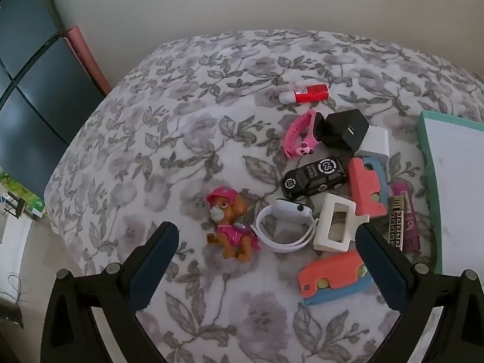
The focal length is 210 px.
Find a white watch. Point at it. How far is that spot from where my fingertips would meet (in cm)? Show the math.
Where the fingertips would meet: pixel (265, 218), depth ≈ 13.1 cm
White watch: pixel (288, 210), depth ≈ 18.9 cm
Forward = object depth - fingertip depth = 18.9 - 13.1 = 5.8 cm
Right of the fingertips ≈ 2.1 cm
Down from the fingertips ≈ 0.8 cm
Total distance = √(forward² + right² + down²) = √(5.8² + 2.1² + 0.8²) = 6.2 cm
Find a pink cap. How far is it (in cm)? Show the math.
Pixel: (225, 192)
Edge pixels: (207, 194), (236, 195)
Apparent span = √((236 - 207)² + (195 - 194)²) = 29 px
Real span ≈ 2.9 cm
Distance from the camera = focal length · real span / apparent span = 210 · 2.9 / 29 = 21.0 cm
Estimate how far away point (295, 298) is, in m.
0.17
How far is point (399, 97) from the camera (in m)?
0.28
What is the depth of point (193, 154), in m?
0.29
